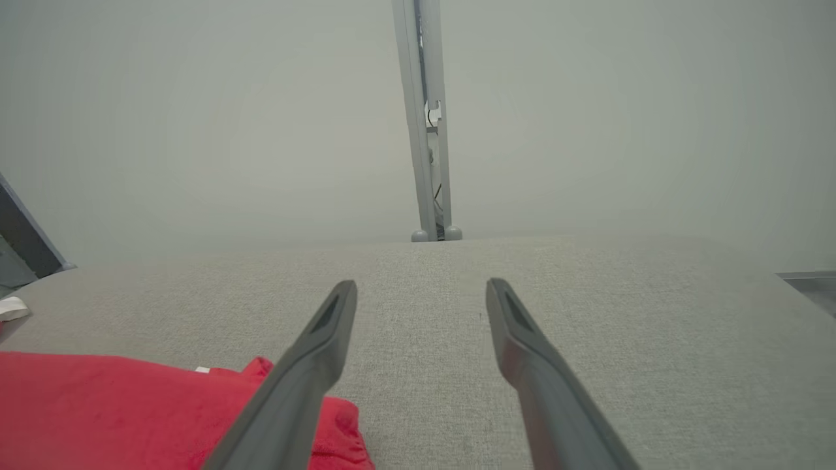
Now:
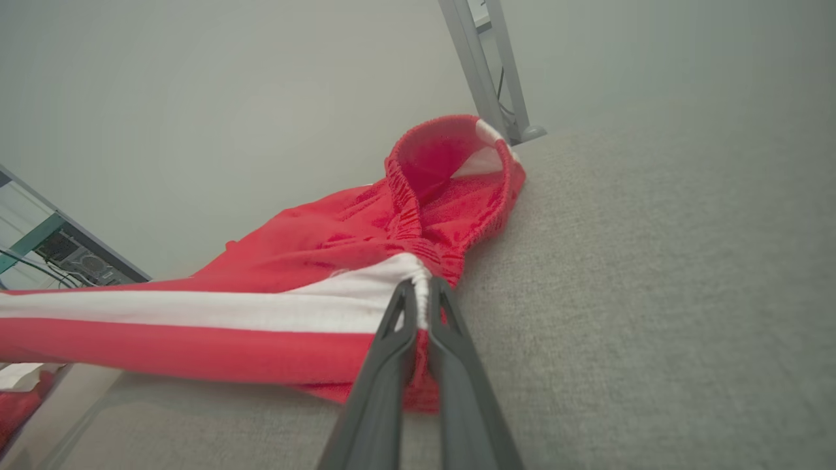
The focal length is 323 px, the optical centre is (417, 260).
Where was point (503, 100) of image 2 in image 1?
[438, 199]
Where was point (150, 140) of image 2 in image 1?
[129, 138]
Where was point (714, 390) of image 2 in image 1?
[477, 357]
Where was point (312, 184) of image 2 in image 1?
[270, 217]
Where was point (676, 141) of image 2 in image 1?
[504, 265]
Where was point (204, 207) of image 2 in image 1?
[154, 208]
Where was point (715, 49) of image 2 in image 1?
[565, 210]
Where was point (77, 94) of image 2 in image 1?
[74, 79]
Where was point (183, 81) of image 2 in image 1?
[188, 106]
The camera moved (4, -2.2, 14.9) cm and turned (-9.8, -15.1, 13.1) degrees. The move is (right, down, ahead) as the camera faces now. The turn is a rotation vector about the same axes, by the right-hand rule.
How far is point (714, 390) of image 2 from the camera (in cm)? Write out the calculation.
In image 1: (477, 357)
Lens distortion: too large to triangulate
Estimated depth ≈ 8.6 cm
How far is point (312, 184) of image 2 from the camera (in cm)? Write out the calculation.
In image 1: (270, 217)
Lens distortion: small
With the camera's turn undone = (270, 217) rotated by (9.8, 15.1, -13.1) degrees = (349, 189)
Parallax in x = 349 - 312 = 37 px
Pixels from centre = 349 - 417 = -68 px
Depth = (focal length × move right - pixels from centre × move ahead) / parallax = (323 × 4 - (-68) × 14.9) / 37 = (1292 - (-1013.2)) / 37 = 2305.2 / 37 = 62.3 cm
